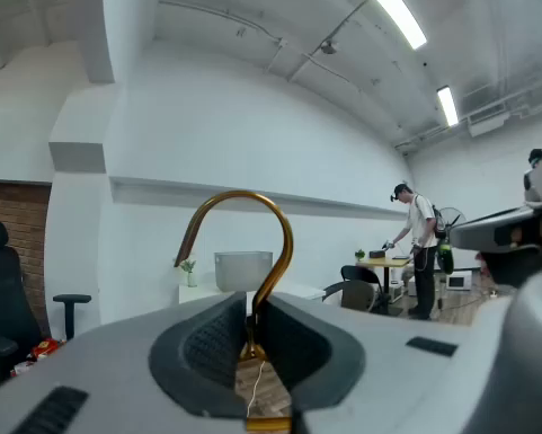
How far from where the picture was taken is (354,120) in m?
2.588

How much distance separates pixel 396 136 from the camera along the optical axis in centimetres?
314.9

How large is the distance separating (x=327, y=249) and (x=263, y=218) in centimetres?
87.9

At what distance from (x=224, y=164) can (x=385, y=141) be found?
376.3 cm

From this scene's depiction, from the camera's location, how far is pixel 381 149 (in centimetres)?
297.5

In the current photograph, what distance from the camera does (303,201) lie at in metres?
1.808

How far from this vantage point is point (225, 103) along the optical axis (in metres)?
1.325

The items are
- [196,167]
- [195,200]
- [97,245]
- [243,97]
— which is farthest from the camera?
[243,97]

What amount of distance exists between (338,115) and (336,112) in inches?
2.51

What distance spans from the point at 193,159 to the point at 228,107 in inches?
25.52

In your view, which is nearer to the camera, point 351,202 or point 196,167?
point 196,167

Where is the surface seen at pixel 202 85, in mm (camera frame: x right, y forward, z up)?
(-608, 1226, 1225)

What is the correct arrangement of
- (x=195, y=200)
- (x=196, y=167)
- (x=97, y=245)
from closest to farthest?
(x=97, y=245) < (x=196, y=167) < (x=195, y=200)

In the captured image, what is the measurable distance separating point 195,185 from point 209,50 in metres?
1.666

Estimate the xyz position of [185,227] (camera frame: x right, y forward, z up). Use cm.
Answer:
(-63.6, 116.7, -8.3)

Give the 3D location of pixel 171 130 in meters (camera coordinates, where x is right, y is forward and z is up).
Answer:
(-0.734, 1.045, 0.653)

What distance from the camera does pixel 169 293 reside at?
103.6 centimetres

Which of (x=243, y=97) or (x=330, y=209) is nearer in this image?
(x=243, y=97)

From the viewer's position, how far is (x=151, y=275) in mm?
990

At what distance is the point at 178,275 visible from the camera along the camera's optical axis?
1.090 m

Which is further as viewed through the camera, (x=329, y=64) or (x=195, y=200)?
(x=329, y=64)

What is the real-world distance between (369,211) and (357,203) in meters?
0.616

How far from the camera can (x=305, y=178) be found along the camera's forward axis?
1.664m
